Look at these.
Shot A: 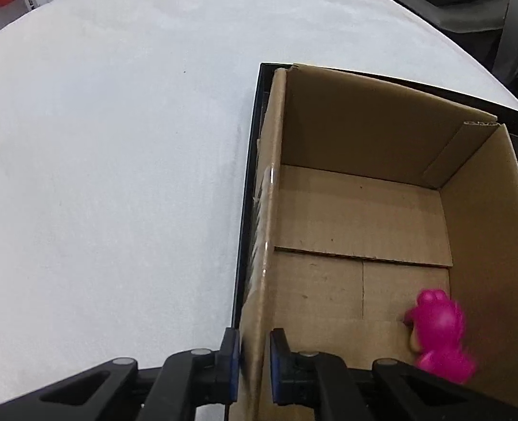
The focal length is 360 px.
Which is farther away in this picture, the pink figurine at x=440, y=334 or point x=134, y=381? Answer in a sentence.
The pink figurine at x=440, y=334, it's more distant.
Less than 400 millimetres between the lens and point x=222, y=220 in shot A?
Yes.
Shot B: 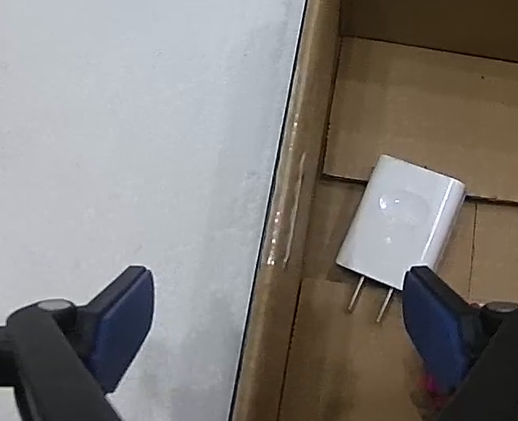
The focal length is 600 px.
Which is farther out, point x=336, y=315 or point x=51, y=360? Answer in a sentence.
Point x=336, y=315 lies farther out.
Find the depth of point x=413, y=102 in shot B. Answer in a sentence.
Point x=413, y=102 in shot B sits about 245 millimetres away.
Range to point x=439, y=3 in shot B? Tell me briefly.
Approximately 219 millimetres.
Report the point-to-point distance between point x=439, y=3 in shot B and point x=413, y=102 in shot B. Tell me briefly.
Best guess: 45 millimetres.
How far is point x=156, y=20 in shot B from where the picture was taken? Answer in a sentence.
Point x=156, y=20 in shot B sits about 281 millimetres away.
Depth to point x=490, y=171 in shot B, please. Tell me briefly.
About 235 millimetres.
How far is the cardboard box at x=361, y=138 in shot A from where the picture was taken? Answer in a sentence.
I'd say 223 millimetres.
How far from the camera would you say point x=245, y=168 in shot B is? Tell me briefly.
Close to 256 millimetres.
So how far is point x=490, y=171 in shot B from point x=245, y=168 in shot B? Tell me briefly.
105 millimetres
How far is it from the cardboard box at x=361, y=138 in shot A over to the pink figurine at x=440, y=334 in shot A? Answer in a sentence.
That's roughly 132 millimetres.
